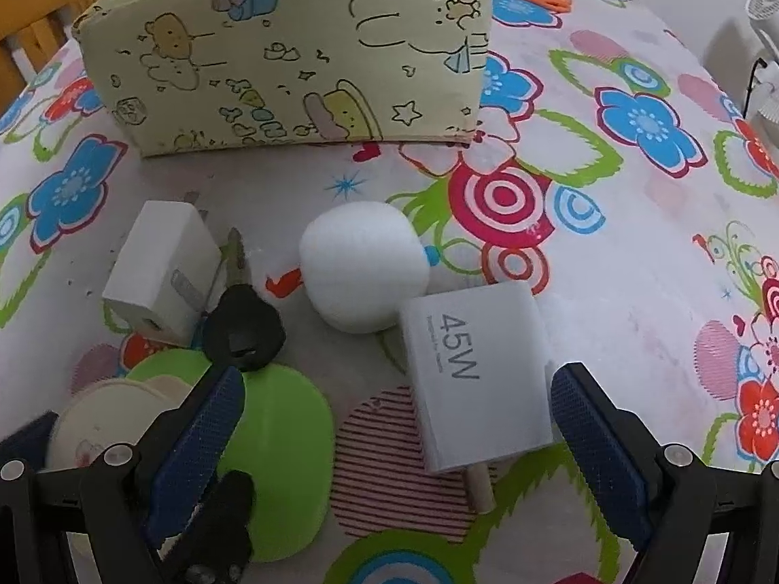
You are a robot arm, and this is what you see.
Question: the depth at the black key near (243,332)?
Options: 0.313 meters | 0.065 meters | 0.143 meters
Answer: 0.143 meters

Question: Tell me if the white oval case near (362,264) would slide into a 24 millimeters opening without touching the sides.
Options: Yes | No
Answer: No

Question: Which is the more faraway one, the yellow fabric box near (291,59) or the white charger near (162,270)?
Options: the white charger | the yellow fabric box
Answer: the yellow fabric box

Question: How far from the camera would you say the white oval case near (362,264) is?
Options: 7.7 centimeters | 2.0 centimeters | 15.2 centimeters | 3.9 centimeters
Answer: 15.2 centimeters

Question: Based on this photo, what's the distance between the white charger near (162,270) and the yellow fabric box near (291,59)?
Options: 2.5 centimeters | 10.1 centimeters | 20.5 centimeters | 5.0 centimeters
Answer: 10.1 centimeters

